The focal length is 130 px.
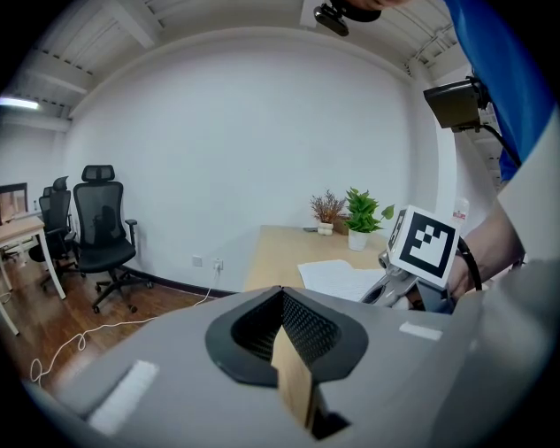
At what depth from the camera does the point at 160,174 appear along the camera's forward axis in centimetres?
83.1

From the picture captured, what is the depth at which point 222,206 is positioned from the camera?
0.93 metres

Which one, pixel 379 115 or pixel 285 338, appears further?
pixel 379 115

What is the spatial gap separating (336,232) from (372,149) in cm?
76.6

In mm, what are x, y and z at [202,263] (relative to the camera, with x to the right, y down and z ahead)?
(-664, 338, 1019)

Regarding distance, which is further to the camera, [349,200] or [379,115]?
[379,115]

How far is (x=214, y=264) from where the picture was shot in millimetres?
1025

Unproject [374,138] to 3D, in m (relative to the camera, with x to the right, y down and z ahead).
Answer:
(0.798, -0.718, 0.867)

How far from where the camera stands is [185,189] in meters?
0.88

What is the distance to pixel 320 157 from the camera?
0.89 meters

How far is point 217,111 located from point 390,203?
1.63 meters

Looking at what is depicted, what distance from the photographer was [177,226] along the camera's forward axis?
0.94 metres

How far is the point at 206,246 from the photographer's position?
989mm

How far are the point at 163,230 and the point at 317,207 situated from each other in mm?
1262

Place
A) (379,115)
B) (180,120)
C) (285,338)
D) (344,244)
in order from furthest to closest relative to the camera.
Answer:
(379,115) → (180,120) → (344,244) → (285,338)

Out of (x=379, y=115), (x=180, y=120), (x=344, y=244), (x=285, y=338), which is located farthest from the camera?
(x=379, y=115)

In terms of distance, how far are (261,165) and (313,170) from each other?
0.38 meters

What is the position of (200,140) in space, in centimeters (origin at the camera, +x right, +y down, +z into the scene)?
(-59.1, -62.3, 80.5)

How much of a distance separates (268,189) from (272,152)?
0.26 metres

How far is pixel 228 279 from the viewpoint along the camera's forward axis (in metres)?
1.06

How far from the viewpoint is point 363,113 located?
81.4 cm

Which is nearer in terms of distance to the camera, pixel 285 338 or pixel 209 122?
pixel 285 338

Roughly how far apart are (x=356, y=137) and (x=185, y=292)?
206.8 centimetres
